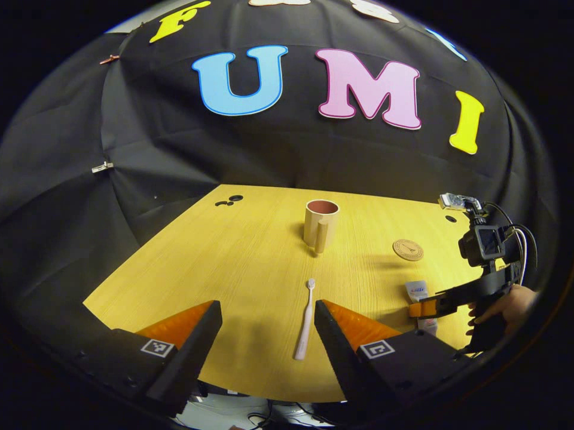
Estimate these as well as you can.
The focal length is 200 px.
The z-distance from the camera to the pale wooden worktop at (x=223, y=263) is 376 millimeters.
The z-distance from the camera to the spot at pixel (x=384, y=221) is 540 millimeters.
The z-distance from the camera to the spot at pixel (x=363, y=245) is 437 millimeters.
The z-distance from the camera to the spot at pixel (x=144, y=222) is 624 millimeters.
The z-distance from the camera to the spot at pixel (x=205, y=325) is 99 millimeters.
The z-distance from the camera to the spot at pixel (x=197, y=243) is 431 millimeters.
